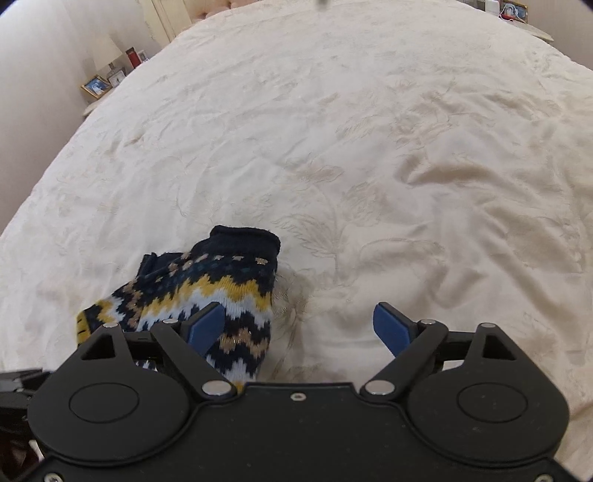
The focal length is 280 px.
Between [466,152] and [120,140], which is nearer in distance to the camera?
[466,152]

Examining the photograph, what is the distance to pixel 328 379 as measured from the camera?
18.0cm

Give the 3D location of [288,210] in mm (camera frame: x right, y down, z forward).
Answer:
(-13, -37, 277)

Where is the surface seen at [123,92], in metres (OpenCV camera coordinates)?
(-0.604, -0.524, 0.684)

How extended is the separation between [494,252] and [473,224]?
0.035m

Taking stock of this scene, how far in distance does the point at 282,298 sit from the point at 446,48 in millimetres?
650

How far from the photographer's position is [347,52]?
1.615ft

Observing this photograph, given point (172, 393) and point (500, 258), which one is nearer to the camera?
point (172, 393)

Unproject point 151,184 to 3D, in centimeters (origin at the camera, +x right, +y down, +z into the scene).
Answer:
(-22.4, -9.3, 36.3)

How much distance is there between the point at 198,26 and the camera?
89.1cm

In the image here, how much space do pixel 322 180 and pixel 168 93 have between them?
54.5cm

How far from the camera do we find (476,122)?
0.980ft

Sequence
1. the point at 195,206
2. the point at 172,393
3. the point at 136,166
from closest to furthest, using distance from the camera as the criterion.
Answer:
the point at 172,393
the point at 195,206
the point at 136,166

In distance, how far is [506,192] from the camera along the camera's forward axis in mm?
229

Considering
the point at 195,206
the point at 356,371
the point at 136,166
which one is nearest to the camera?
the point at 356,371

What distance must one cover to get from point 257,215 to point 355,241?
0.348ft

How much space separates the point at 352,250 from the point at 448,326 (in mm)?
102

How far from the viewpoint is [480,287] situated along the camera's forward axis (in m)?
0.191

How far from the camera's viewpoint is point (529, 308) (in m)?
0.168

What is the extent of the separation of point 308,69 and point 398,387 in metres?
0.568

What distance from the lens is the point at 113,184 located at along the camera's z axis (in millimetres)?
399

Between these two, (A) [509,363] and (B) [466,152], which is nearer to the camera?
(A) [509,363]

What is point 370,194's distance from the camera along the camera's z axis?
0.864 feet
